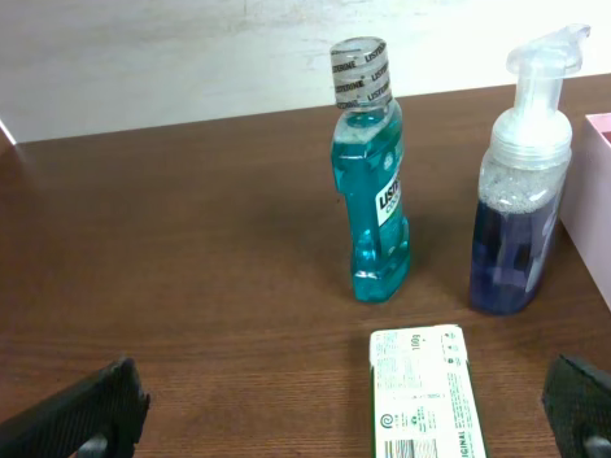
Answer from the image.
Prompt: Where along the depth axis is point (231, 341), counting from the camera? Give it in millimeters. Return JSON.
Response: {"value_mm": 310}

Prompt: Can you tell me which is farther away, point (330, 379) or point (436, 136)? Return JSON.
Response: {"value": "point (436, 136)"}

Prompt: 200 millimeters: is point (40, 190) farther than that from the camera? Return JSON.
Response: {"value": true}

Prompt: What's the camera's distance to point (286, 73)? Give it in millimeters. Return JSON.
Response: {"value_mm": 569}

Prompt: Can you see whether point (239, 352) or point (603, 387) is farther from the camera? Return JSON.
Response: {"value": "point (239, 352)"}

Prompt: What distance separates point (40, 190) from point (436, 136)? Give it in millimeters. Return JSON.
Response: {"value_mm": 491}

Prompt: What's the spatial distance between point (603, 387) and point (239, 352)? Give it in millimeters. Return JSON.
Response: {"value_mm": 258}

